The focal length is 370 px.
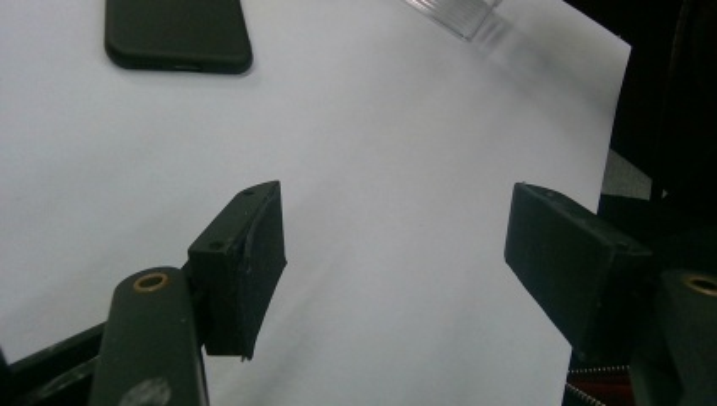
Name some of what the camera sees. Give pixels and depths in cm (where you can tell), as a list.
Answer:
- black phone (178, 32): 21.3 cm
- clear tray (448, 14)

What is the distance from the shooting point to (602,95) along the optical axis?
36.6cm

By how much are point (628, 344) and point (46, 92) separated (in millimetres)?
246

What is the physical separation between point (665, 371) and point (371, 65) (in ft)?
0.820

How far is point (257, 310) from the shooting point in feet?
0.272

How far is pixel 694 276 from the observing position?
0.066 metres

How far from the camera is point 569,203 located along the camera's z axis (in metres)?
0.089

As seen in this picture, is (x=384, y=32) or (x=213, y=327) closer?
(x=213, y=327)

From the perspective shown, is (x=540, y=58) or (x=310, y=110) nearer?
(x=310, y=110)

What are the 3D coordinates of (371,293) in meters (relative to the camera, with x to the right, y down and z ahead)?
(0.006, 0.043, 0.177)

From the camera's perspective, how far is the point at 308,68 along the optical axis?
24.8cm

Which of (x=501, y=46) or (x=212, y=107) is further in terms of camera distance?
(x=501, y=46)

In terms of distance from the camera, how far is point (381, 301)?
177 millimetres

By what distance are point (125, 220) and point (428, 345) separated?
14.7 cm

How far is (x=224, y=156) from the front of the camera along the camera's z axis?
0.191 metres

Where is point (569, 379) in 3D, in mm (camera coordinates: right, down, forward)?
(112, 94, 194)

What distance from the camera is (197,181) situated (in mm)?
179

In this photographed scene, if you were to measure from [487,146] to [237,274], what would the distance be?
0.767 ft
